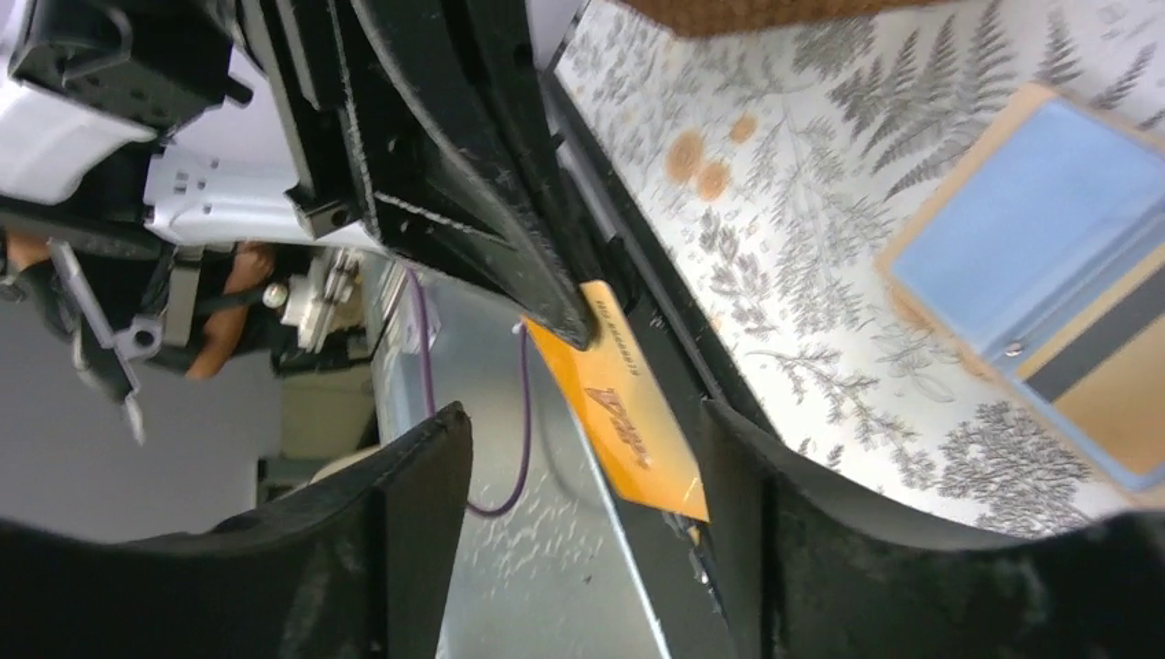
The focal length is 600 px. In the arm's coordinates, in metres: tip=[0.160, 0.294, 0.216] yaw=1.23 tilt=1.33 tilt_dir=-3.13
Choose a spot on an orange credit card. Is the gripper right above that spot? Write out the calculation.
Orange credit card: at (609, 385)
Going straight down, the gripper lands at: (966, 446)
Offset right in the image ≈ -0.026 m
Offset up in the image ≈ 0.013 m
Image right, in the arm's axes = (cos(yaw), sin(yaw)) = (cos(1.23), sin(1.23)) = (0.334, 0.942)
Image up, in the arm's axes = (-sin(yaw), cos(yaw)) = (-0.942, 0.334)
Move = offset right × image right + offset up × image up = -0.026 × (0.334, 0.942) + 0.013 × (-0.942, 0.334) = (-0.021, -0.020) m
Target = tip + move = (0.160, 0.294) + (-0.021, -0.020) = (0.139, 0.274) m
Distance to move = √((-0.021)² + (-0.020)²) = 0.029 m
Lined up (within 0.02 m)? 0.029 ≥ 0.02, so no
